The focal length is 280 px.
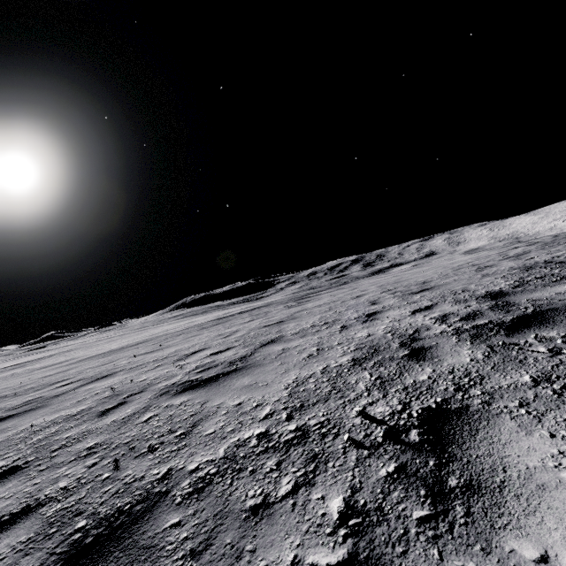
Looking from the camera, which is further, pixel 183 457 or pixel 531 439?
pixel 183 457

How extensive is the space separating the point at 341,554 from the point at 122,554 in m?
1.20

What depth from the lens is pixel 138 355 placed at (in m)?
9.02

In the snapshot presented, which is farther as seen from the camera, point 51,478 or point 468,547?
point 51,478

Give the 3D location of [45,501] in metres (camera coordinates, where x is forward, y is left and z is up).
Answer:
(2.21, 1.85, -1.71)

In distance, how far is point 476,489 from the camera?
1376 mm

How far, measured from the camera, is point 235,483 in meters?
1.86

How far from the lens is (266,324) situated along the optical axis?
28.0 ft

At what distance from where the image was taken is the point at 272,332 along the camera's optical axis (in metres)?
6.84

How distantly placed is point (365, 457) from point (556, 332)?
2.45 metres

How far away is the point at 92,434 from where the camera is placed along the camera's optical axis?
3.27 metres

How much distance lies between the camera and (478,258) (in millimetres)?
13391

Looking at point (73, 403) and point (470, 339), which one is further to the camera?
point (73, 403)

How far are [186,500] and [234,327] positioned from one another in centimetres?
810

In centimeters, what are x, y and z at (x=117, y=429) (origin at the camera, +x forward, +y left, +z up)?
(324, 190, -167)

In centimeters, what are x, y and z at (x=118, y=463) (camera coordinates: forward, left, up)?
(248, 145, -159)

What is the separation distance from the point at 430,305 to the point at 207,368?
4241 mm

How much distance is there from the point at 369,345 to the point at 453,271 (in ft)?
27.3

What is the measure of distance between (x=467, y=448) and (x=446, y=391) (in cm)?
69

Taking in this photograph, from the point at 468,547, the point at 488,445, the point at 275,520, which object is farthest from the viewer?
the point at 488,445

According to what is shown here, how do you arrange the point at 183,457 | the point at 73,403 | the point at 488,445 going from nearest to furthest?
the point at 488,445 < the point at 183,457 < the point at 73,403

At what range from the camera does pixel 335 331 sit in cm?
521

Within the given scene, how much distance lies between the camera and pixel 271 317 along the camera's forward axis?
406 inches
